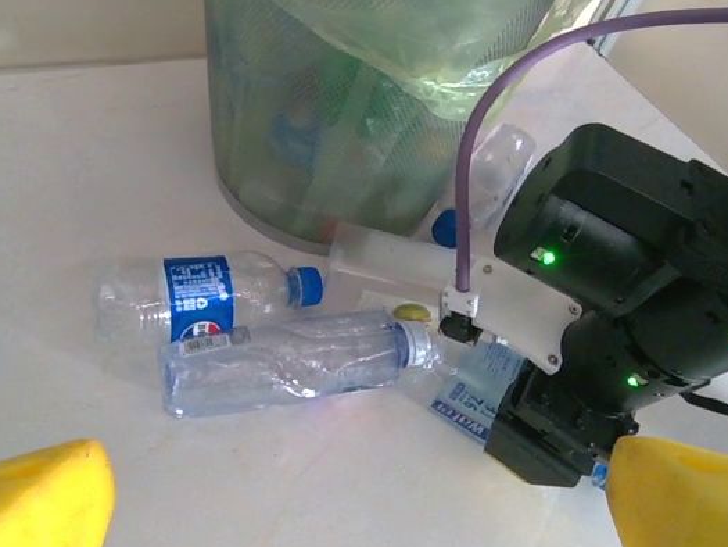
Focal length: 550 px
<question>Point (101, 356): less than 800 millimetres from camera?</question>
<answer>Yes.</answer>
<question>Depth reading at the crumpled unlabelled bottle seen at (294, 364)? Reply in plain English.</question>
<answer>Its depth is about 349 millimetres.</answer>
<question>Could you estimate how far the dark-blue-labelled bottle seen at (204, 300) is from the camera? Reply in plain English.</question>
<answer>Somewhere near 355 millimetres.</answer>
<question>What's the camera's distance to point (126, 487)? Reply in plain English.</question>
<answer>Roughly 326 millimetres from the viewpoint.</answer>
